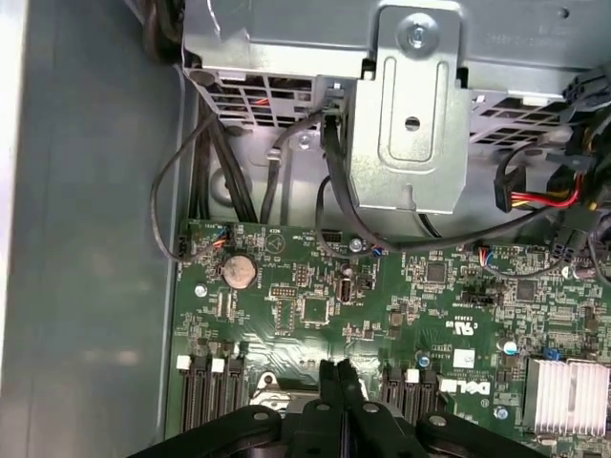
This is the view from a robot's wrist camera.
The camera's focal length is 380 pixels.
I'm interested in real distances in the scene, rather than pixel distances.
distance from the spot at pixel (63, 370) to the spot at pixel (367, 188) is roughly five inches
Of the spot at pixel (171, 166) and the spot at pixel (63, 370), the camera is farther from the spot at pixel (171, 166).
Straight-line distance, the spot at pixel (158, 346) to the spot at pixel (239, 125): six inches.
